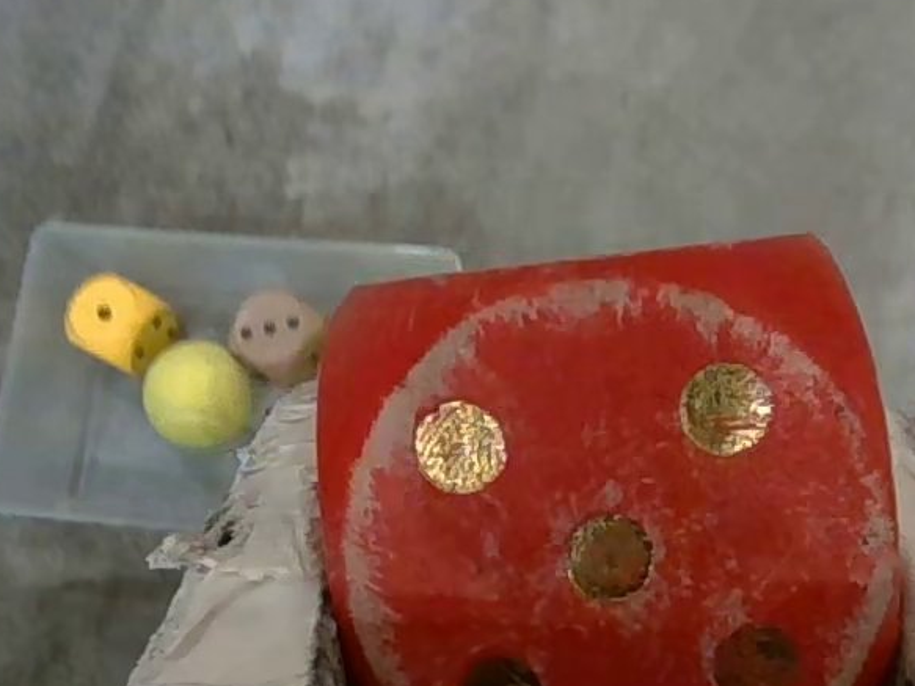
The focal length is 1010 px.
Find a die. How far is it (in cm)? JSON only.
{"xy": [278, 325], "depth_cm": 60.9}
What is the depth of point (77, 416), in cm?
66.6
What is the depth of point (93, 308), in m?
0.62
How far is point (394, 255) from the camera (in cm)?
58.5
